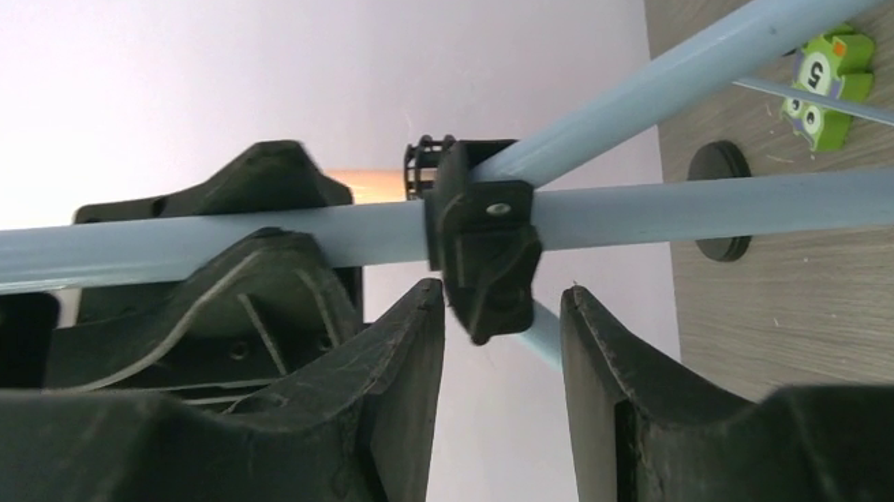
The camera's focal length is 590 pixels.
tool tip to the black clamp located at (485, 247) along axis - 1.9 centimetres
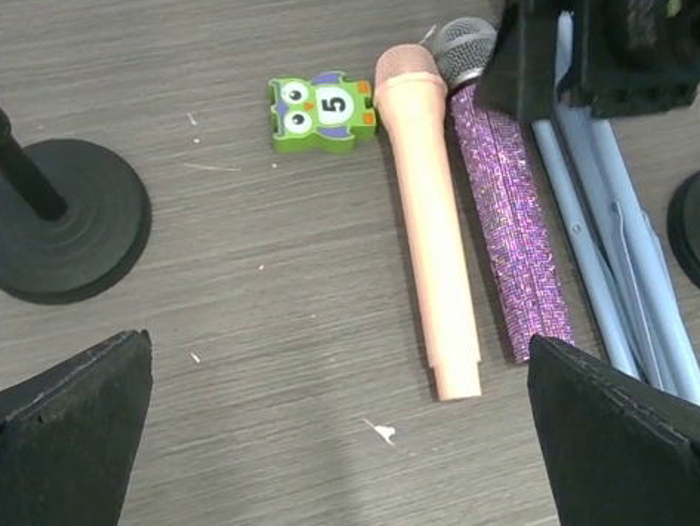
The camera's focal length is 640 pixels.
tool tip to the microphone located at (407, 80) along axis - 27.1 centimetres
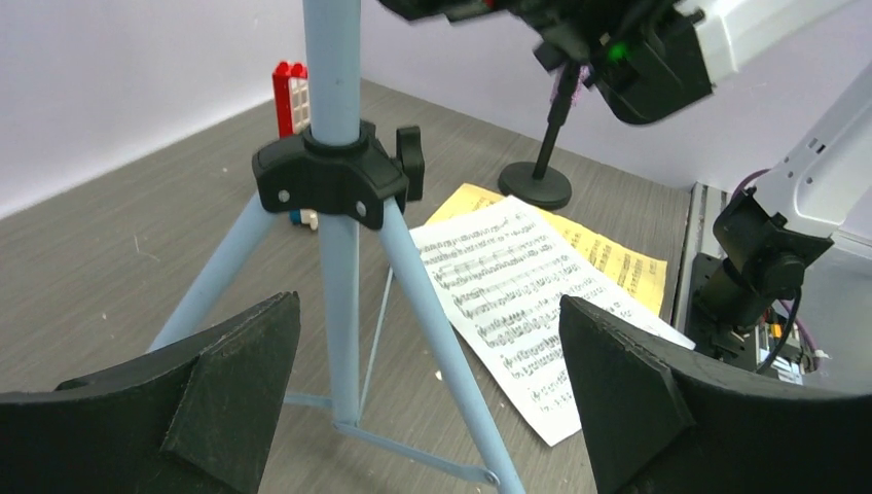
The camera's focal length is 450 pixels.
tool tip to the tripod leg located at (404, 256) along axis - 3.5 centimetres
